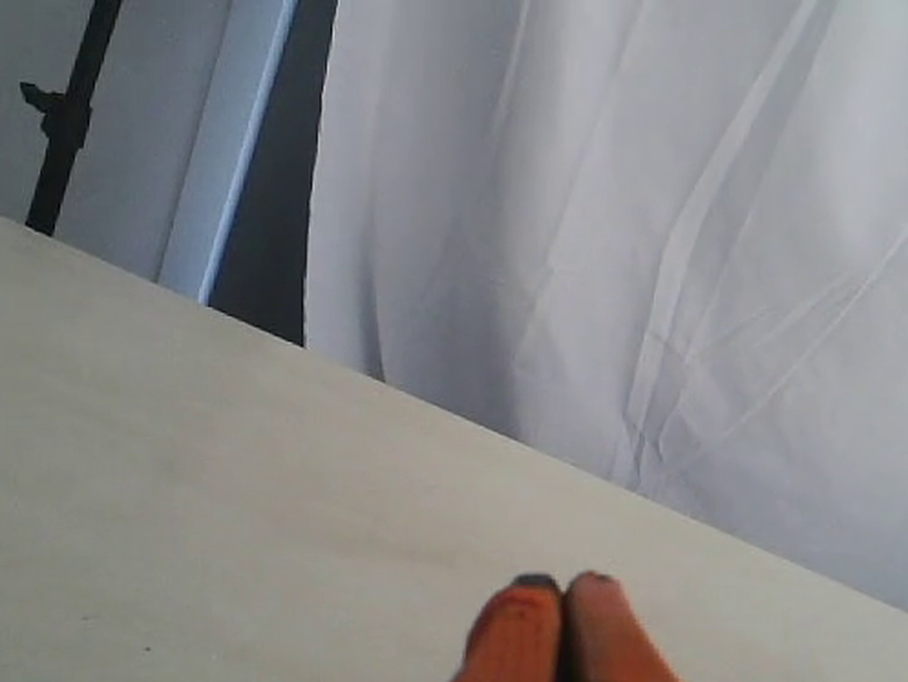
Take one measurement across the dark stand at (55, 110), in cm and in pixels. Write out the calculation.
Actual size: about 5.7 cm
Edge pixels: (28, 103), (89, 119)
Size in pixels = sqrt((89 - 28)^2 + (119 - 103)^2) = 63 px
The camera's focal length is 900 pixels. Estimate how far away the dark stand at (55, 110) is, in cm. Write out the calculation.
Distance = focal length * actual size / size in pixels = 900 * 5.7 / 63 = 81.4 cm
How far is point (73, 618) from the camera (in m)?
0.38
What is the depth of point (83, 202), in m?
1.13
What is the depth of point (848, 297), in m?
0.83
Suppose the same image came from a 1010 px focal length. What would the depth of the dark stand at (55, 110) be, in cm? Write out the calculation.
Distance = focal length * actual size / size in pixels = 1010 * 5.7 / 63 = 91.4 cm
